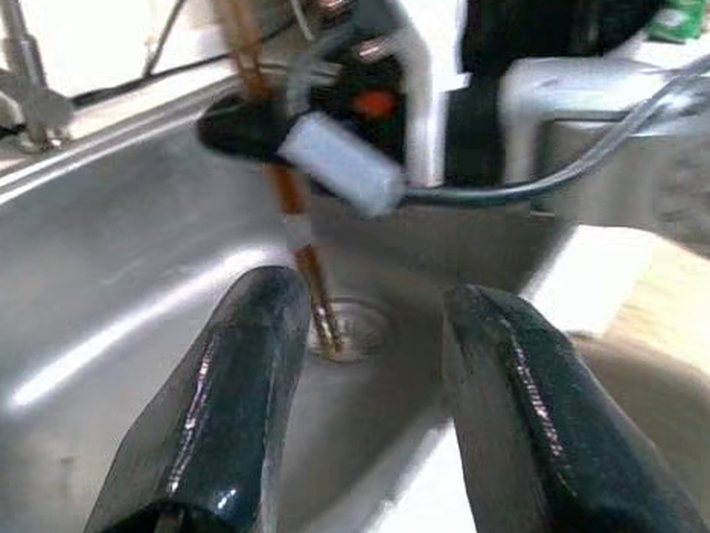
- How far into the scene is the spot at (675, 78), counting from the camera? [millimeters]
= 230
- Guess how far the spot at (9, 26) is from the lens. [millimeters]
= 427
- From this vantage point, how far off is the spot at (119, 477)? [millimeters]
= 62
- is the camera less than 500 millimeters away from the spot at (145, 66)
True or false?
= false
